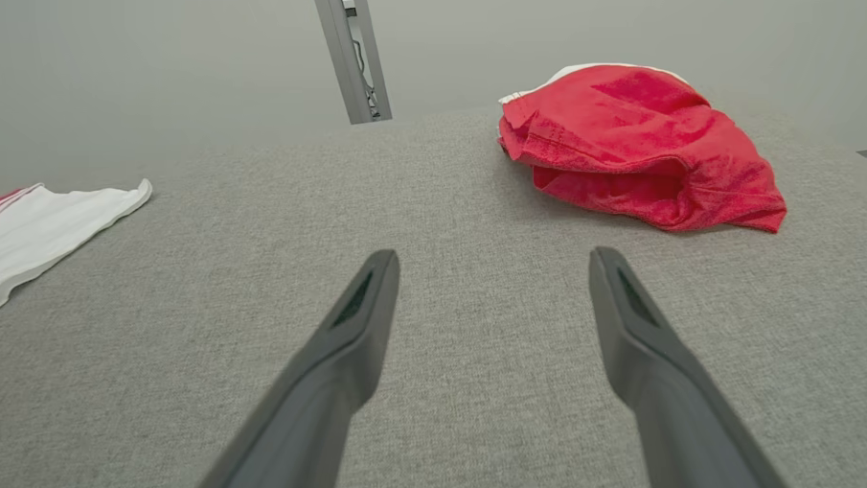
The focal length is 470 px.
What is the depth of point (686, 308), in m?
0.22
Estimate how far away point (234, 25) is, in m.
0.66
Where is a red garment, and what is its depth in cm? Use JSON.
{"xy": [634, 152], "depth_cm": 27.1}
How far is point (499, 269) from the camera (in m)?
0.25
